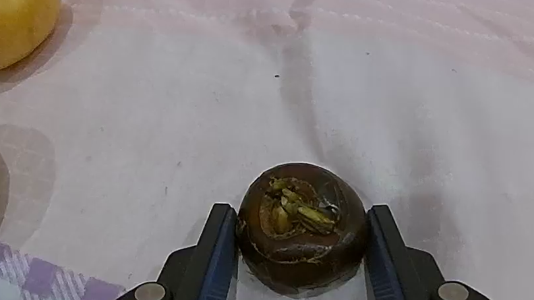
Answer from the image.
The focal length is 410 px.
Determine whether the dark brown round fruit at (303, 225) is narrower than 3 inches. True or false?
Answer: True.
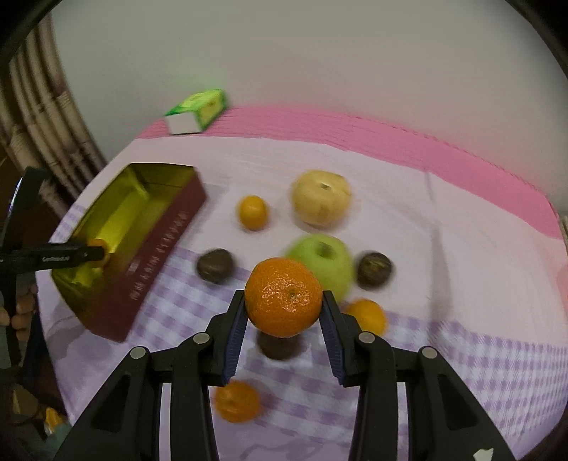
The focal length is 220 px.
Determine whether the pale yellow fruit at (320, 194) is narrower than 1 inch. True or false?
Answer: False.
